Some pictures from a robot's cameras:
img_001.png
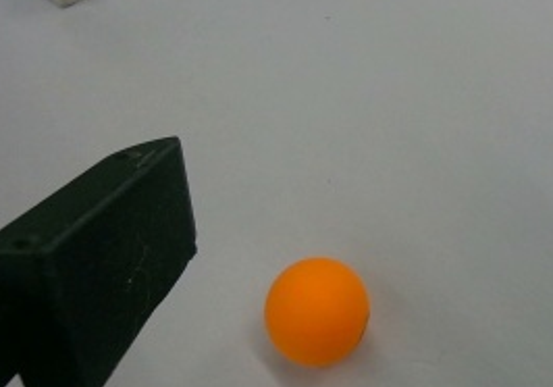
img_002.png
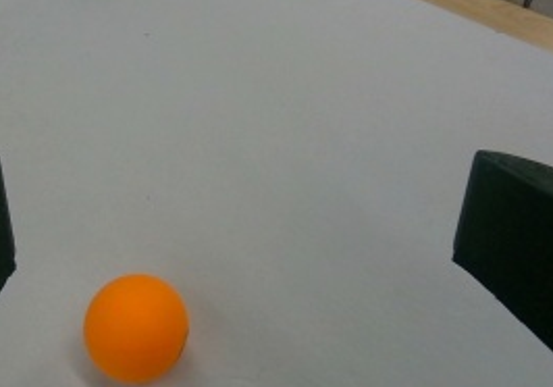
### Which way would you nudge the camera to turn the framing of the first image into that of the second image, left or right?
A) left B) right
B

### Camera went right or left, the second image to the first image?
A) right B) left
B

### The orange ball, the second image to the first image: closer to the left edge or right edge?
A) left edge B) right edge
B

